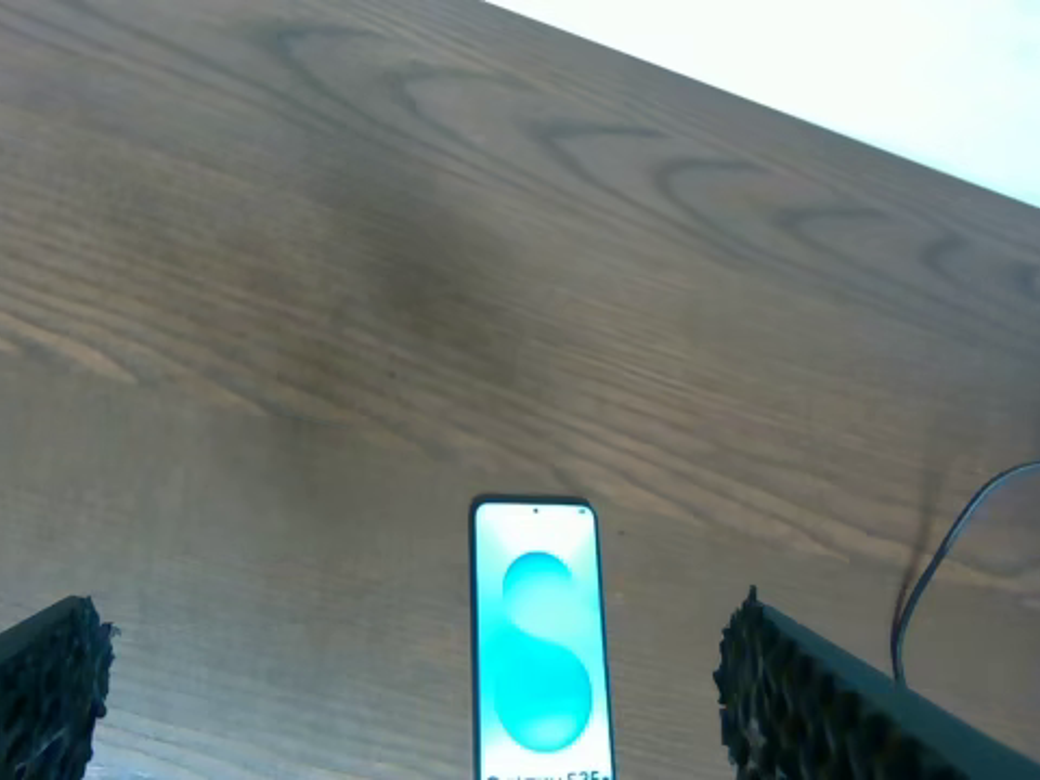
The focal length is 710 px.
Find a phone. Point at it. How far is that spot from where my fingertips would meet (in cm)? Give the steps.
Where the fingertips would meet: at (414, 640), depth ≈ 9.5 cm
Phone: at (542, 724), depth ≈ 36.7 cm
Ahead = object depth - fingertip depth = 36.7 - 9.5 = 27.2 cm
Right of the fingertips ≈ 6.4 cm
Down from the fingertips ≈ 14.1 cm
Total distance = √(ahead² + right² + down²) = √(27.2² + 6.4² + 14.1²) = 31.3 cm
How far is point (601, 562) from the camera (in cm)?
40.8
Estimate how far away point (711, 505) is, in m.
0.438
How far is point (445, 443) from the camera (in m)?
0.407
